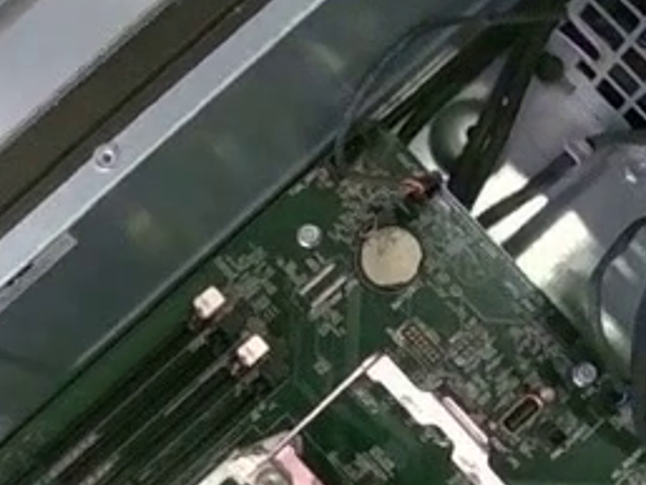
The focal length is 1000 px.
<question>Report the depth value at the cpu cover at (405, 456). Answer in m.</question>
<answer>About 0.320m.</answer>
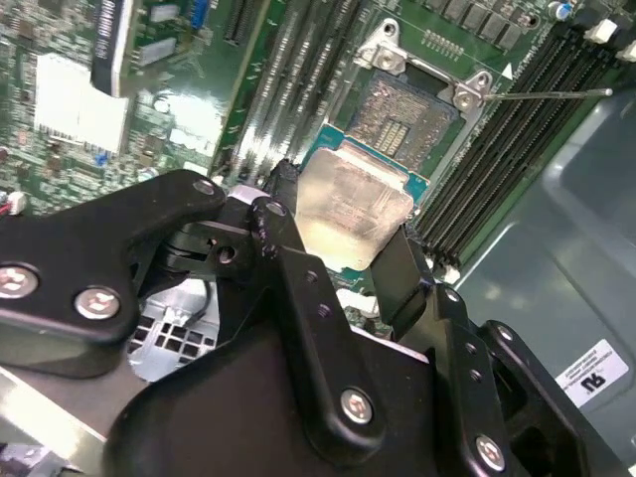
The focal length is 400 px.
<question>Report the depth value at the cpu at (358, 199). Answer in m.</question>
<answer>About 0.141m.</answer>
